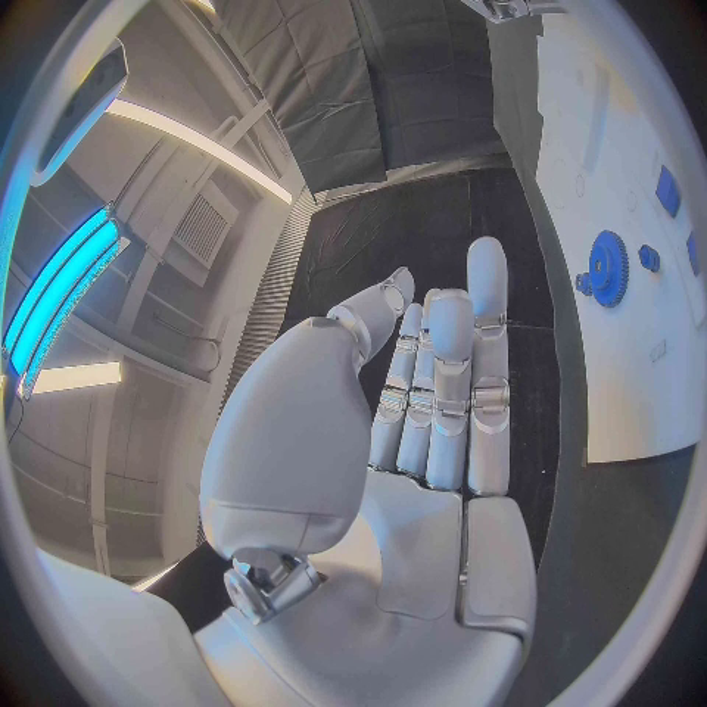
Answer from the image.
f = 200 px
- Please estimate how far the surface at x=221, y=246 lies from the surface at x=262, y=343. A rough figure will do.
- 108 cm
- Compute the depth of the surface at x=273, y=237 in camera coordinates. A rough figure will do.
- 147 cm
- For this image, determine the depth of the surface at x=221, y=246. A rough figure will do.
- 149 cm
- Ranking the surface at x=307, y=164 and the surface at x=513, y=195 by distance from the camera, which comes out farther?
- the surface at x=307, y=164
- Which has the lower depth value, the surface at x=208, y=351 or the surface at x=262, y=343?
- the surface at x=262, y=343
